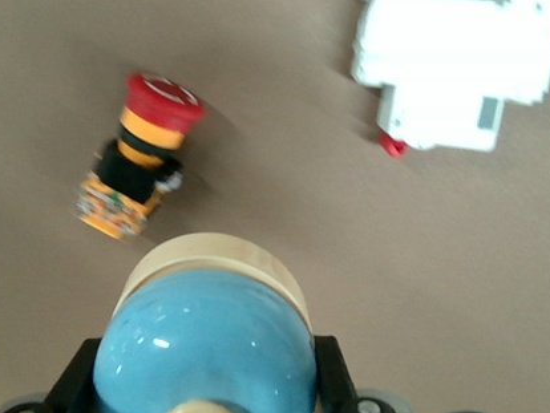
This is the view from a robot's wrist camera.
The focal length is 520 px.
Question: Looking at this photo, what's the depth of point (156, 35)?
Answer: Approximately 0.246 m.

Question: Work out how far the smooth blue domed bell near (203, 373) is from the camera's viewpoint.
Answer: Approximately 0.118 m.

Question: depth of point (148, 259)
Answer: Approximately 0.148 m.

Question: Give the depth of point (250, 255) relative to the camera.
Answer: Approximately 0.144 m.

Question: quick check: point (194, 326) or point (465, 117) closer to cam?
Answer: Point (194, 326).

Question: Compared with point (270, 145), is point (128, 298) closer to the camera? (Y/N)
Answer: Y.

